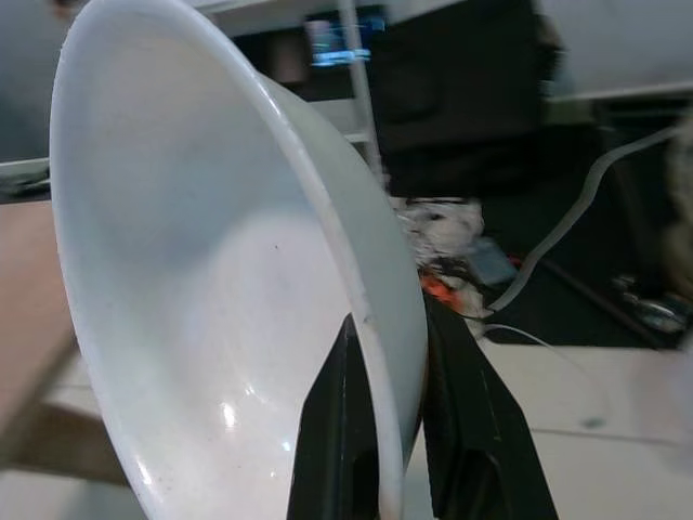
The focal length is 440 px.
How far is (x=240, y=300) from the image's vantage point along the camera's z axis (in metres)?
0.159

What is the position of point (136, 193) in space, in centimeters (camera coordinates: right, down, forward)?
(-7.2, -2.1, 14.9)

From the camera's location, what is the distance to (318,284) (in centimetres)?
13.2

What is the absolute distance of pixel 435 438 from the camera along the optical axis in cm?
7.1

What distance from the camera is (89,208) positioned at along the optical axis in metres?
0.147

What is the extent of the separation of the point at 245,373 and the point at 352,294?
11.4 cm

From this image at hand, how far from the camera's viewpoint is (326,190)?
0.193 feet

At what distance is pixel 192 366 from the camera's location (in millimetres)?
164

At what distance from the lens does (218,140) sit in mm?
132

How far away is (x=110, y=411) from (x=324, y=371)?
0.115 meters

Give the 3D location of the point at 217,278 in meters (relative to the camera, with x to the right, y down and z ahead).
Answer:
(-0.048, 0.009, 0.161)

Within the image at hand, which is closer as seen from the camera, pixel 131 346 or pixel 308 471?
pixel 308 471

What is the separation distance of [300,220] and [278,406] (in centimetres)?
6.8

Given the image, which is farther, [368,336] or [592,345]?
[592,345]

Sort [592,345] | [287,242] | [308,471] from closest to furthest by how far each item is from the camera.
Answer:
[308,471] < [287,242] < [592,345]

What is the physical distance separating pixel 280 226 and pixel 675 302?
0.975 m

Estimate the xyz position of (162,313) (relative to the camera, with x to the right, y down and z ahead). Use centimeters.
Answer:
(-6.9, 2.2, 16.4)

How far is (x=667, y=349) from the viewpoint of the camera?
83.1cm

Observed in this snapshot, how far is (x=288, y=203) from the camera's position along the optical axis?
13.3cm

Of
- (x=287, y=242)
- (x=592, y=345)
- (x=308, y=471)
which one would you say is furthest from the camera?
(x=592, y=345)

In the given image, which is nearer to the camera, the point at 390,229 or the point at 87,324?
the point at 390,229

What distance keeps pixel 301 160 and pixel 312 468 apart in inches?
1.68

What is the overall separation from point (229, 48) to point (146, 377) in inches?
5.32
